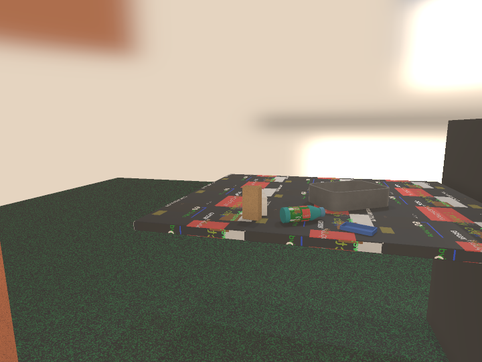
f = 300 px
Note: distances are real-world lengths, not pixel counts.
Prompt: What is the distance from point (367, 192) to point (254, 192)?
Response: Around 41.9 centimeters.

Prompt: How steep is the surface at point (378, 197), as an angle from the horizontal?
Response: Around 90°.

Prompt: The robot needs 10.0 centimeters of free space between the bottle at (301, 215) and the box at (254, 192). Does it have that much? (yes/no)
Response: No.

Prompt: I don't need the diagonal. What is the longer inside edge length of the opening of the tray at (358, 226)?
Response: Around 8.2 centimeters.

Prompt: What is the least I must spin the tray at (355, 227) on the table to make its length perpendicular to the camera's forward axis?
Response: Around 39°.

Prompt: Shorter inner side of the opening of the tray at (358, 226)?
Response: Around 4.6 centimeters.

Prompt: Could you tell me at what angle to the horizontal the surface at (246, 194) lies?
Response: Around 90°.

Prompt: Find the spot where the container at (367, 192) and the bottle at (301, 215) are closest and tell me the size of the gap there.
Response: Around 9.8 centimeters.

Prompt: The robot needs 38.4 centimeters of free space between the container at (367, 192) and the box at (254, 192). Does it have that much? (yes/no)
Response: No.

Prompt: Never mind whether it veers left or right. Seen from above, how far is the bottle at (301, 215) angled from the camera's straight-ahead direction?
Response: Around 75°.

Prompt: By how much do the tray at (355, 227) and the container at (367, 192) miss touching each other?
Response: Around 14.6 centimeters.

